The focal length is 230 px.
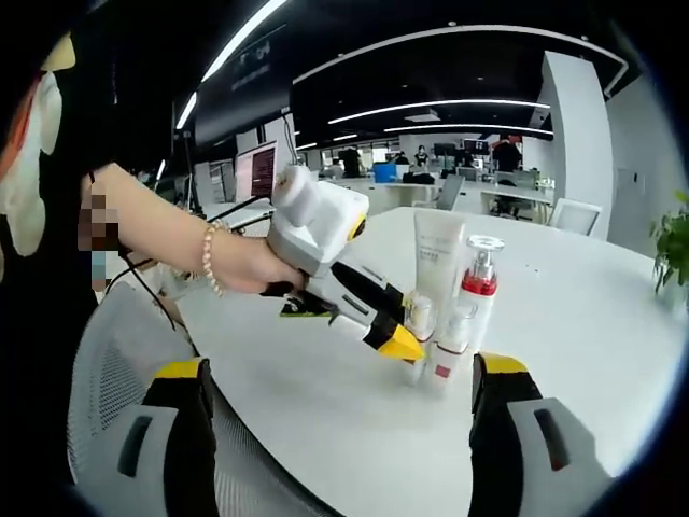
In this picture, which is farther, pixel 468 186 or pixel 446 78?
pixel 446 78

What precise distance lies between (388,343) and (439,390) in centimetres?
9.6

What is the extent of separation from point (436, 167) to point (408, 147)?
89.3cm

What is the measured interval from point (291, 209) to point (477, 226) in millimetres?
862

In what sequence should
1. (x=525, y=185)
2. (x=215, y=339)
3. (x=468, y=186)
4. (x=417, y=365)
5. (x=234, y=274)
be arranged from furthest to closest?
(x=525, y=185)
(x=468, y=186)
(x=215, y=339)
(x=417, y=365)
(x=234, y=274)

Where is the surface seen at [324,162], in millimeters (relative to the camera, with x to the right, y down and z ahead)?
(-410, -2401, 5245)

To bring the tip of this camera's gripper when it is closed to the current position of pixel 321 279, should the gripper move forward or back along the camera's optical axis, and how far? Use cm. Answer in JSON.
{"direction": "forward", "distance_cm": 6.2}

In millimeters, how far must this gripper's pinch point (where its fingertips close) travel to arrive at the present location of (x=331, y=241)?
83

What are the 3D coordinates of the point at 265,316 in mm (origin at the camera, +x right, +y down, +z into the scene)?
(-144, 107, 409)

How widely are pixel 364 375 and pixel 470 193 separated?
2.32 metres

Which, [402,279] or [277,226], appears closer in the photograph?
[277,226]

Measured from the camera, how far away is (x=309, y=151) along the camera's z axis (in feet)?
16.88

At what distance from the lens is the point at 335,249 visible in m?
0.18

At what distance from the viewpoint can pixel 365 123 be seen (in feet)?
16.08

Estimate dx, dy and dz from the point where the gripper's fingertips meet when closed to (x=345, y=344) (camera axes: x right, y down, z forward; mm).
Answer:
(-6, 70, 194)

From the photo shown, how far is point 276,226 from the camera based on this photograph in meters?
0.18

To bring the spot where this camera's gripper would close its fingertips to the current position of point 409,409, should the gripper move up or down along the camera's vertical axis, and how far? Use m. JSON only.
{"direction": "down", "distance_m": 0.111}

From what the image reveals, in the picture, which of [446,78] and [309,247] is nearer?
[309,247]

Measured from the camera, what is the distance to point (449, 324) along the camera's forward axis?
0.18m

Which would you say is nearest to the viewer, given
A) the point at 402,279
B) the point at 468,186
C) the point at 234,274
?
the point at 234,274

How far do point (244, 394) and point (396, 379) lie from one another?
196 mm

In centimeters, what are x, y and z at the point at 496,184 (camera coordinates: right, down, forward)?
(214.4, -103.4, 248.7)

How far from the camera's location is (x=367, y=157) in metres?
5.30

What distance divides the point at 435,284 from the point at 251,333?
12.05 inches

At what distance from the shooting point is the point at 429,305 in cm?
19.2

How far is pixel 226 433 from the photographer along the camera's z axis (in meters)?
0.18

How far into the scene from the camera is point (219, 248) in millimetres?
188
